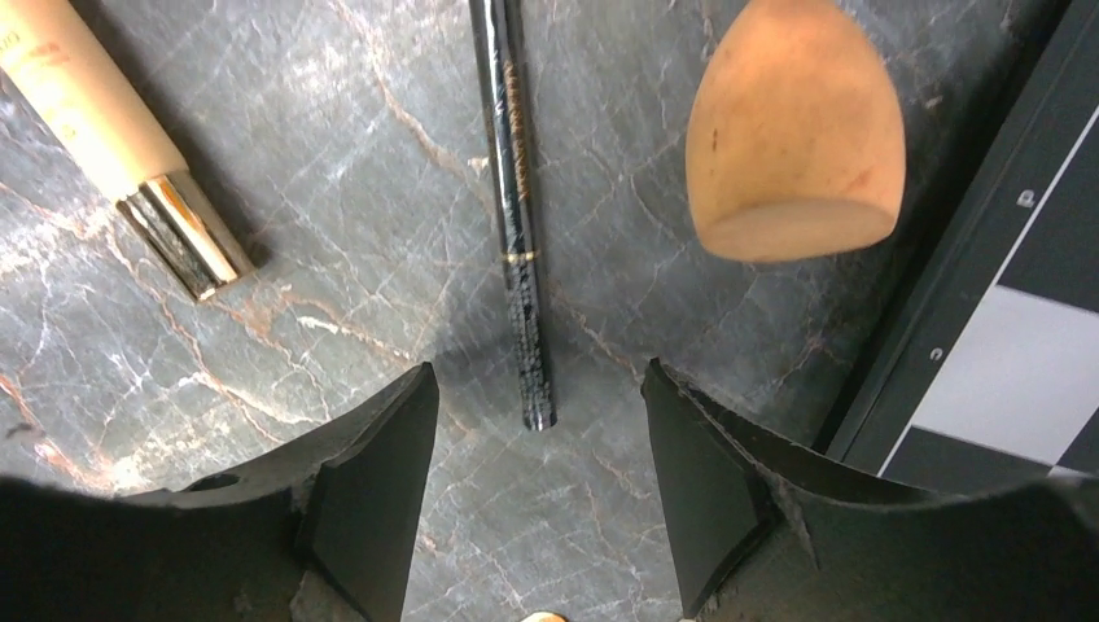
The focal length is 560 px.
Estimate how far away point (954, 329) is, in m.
0.121
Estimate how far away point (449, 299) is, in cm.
14.9
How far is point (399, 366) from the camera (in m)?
0.157
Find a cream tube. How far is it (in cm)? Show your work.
Position in the image: (62, 71)
Edges: (81, 167), (152, 114)
Size in the image = sqrt((152 - 81)^2 + (167 - 114)^2) = 89 px
True size ≈ 1.9 cm
Distance from the camera = focal length * true size / size in the image = 560 * 1.9 / 89 = 12.0 cm
